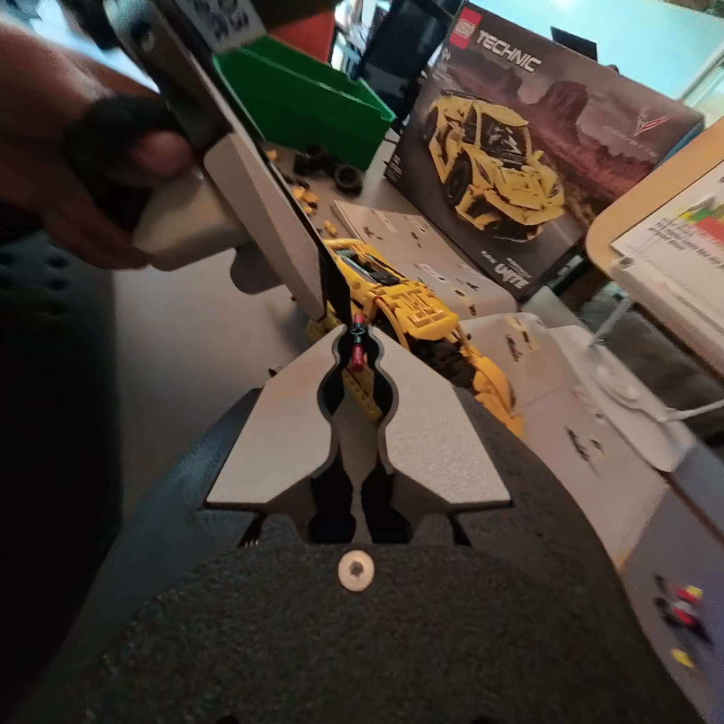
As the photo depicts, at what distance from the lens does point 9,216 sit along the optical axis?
0.485 ft

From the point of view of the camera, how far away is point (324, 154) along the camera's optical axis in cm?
48.5

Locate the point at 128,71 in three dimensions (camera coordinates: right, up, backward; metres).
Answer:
(-0.347, 0.430, -0.450)

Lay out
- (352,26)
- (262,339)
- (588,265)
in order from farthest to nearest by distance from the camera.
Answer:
(352,26)
(588,265)
(262,339)

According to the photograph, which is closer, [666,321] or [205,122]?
[205,122]

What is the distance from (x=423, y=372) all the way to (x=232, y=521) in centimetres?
6.9

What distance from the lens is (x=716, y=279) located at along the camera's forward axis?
303mm

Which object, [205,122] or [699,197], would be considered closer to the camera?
[205,122]

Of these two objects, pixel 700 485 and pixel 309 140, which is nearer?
pixel 700 485

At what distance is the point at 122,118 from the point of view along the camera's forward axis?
10.4 cm

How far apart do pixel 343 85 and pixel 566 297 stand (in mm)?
1968

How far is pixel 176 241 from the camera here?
4.37 inches

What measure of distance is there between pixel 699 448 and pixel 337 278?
1.903ft

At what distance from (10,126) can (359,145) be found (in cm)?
55.5

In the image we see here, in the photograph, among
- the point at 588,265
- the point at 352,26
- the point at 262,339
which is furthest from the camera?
the point at 352,26

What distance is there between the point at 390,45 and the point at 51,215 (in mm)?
1867

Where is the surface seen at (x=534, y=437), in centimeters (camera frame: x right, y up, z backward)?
(17.3, -7.6, -30.6)

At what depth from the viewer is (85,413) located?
161 mm

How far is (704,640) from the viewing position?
239mm

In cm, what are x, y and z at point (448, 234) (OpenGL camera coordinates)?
(15.8, 23.3, -55.5)

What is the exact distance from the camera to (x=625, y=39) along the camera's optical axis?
9.889ft

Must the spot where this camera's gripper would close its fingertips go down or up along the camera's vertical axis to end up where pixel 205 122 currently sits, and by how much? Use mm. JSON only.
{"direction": "up", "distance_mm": 62}

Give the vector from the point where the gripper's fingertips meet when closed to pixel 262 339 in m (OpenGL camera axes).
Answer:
(-0.083, 0.004, -0.103)

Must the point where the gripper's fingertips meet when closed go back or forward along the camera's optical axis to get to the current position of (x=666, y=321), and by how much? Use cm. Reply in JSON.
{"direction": "forward", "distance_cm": 17.3}

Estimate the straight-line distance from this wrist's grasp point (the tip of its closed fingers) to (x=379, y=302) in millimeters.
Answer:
89

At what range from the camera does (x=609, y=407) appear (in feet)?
1.304

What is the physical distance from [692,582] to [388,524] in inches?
11.89
